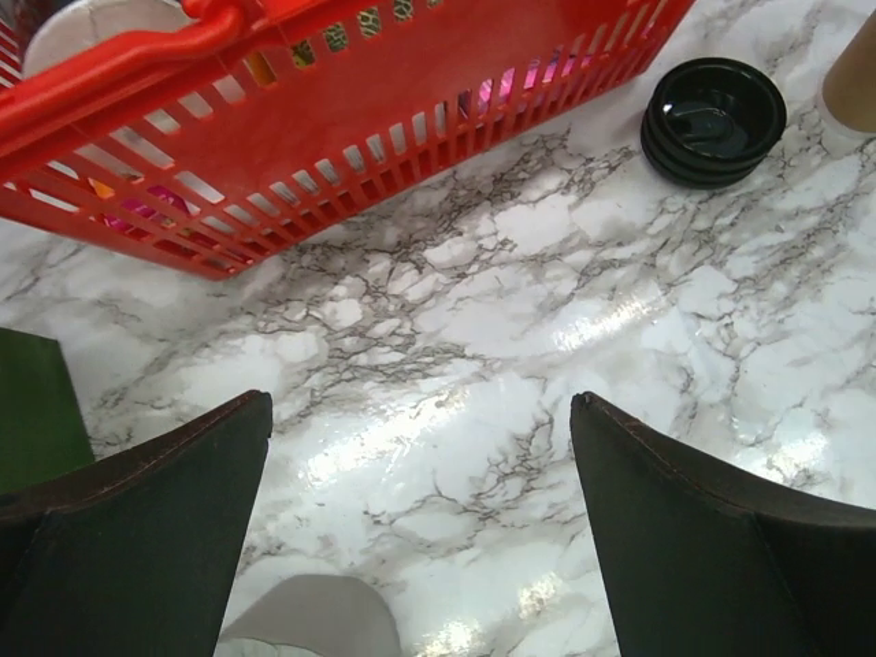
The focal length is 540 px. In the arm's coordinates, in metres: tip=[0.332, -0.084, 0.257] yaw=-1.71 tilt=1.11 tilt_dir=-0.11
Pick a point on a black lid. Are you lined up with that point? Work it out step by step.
Black lid: pixel (716, 115)
Spot straight below the gripper: (454, 439)
Offset right in the picture ≈ 0.193 m
Offset up in the picture ≈ 0.228 m
Picture right, in the arm's axes = (cos(yaw), sin(yaw)) = (cos(-1.71), sin(-1.71)) = (-0.139, -0.990)
Picture up, in the arm's axes = (-sin(yaw), cos(yaw)) = (0.990, -0.139)
Move = offset right × picture right + offset up × picture up = 0.193 × (-0.139, -0.990) + 0.228 × (0.990, -0.139) = (0.199, -0.223) m
Target = tip + move = (0.332, -0.084) + (0.199, -0.223) = (0.531, -0.307) m
Distance to move = √(0.199² + (-0.223)²) = 0.299 m
Lined up (within 0.02 m)? 0.299 ≥ 0.02, so no
